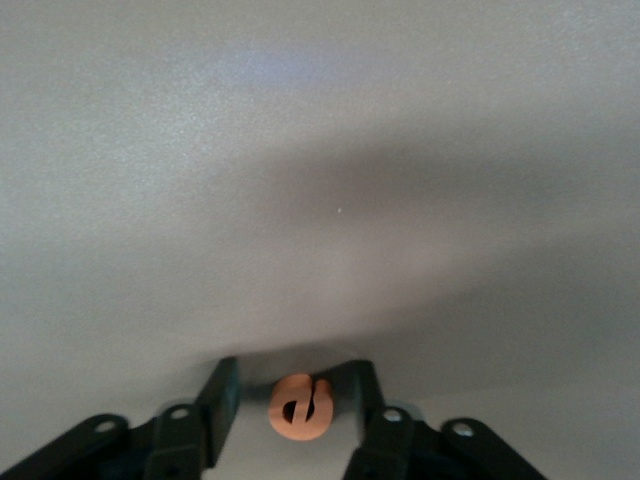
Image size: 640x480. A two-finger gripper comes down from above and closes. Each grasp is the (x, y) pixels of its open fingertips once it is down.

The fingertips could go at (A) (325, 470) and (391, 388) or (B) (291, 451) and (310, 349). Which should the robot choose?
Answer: B

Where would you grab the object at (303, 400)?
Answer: [[245, 394], [359, 411]]

